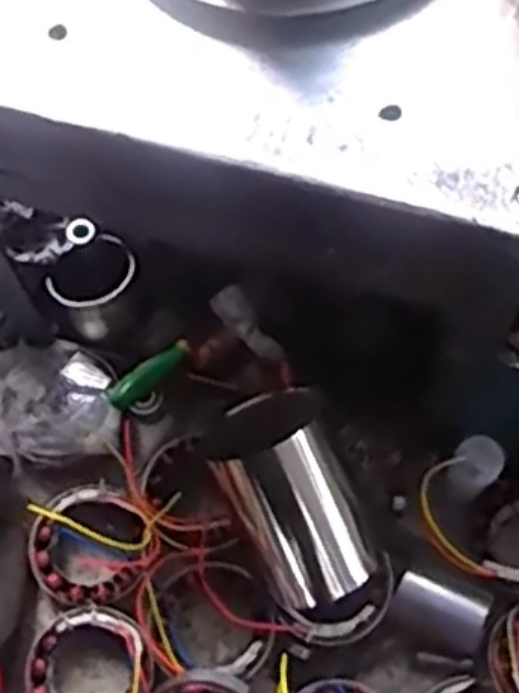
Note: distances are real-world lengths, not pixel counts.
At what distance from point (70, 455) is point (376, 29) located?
0.515 meters

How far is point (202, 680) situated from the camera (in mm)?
851

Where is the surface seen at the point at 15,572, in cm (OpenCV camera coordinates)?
(-23.1, 21.5, 91.3)

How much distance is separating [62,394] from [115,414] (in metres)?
0.056

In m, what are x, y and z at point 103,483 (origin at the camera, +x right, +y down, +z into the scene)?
(-0.152, 0.134, 0.941)

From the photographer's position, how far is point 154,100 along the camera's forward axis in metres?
0.637

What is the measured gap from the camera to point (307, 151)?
0.617 m

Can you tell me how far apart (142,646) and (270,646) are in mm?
118

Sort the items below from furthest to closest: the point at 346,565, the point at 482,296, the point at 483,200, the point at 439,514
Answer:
1. the point at 439,514
2. the point at 346,565
3. the point at 482,296
4. the point at 483,200

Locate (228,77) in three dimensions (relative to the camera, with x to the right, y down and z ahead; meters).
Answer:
(-0.020, -0.170, 0.639)

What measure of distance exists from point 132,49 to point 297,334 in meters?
0.470

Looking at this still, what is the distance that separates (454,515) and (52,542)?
396mm

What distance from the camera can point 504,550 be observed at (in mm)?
931

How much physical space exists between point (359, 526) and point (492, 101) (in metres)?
0.419

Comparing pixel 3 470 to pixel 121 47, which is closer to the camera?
pixel 121 47

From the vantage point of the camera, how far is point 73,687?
910 millimetres

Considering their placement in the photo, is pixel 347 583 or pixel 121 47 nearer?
pixel 121 47

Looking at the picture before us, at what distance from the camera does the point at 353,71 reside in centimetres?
64.0

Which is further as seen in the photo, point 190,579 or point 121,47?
point 190,579

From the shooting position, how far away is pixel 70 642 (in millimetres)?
959

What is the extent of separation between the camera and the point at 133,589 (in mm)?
907

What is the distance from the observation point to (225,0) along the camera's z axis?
660 mm

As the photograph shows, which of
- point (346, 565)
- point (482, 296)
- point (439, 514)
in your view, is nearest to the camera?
point (482, 296)
